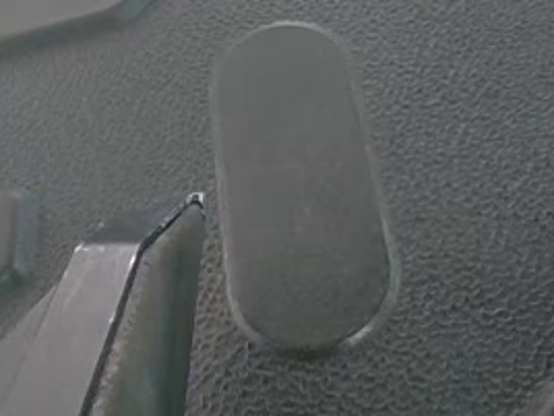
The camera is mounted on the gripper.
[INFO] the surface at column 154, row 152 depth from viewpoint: 13.0 cm
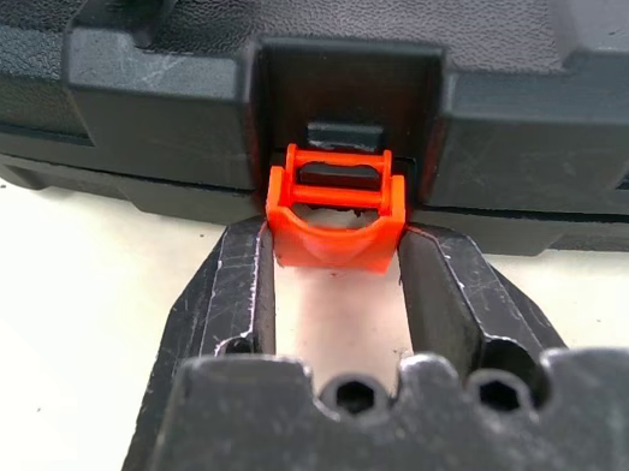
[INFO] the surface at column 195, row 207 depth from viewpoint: 12.0 cm
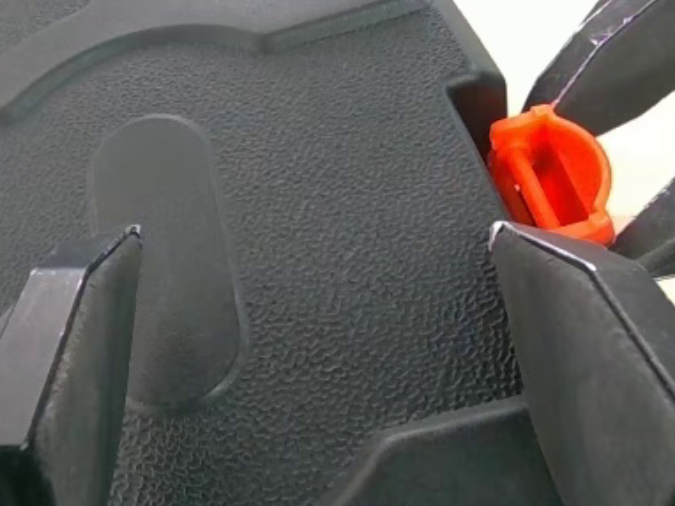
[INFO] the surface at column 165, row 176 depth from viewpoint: 12.1 cm
